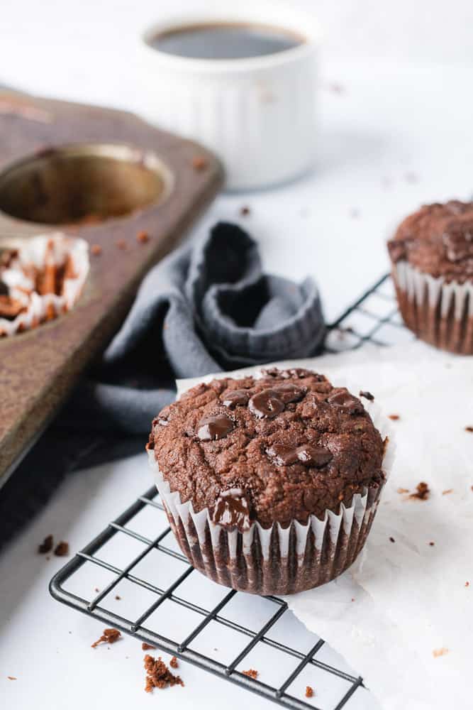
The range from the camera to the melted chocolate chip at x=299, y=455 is 0.409 meters.
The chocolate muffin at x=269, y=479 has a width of 0.070 meters.
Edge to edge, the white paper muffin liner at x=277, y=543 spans 0.064 meters.
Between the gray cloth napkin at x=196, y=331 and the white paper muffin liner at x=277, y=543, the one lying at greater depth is the gray cloth napkin.
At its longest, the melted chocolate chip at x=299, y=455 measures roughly 0.020 meters.
